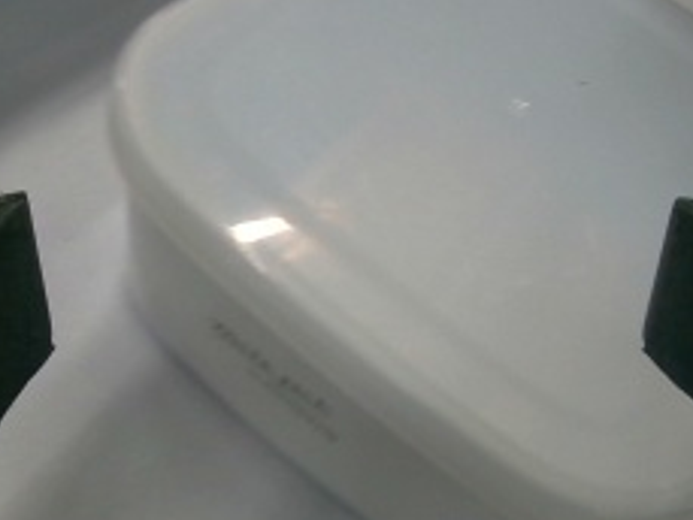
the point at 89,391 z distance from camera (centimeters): 13.4
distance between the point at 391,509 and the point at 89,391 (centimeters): 6.7
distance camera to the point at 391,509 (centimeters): 13.7
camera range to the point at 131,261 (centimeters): 15.2
